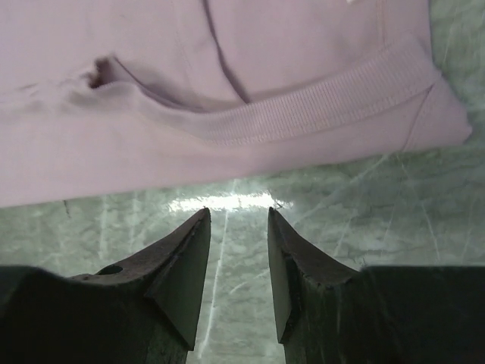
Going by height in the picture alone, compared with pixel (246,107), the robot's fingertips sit lower.
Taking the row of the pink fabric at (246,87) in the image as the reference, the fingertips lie below it.
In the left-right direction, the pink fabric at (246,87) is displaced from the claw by 0.004 m right.
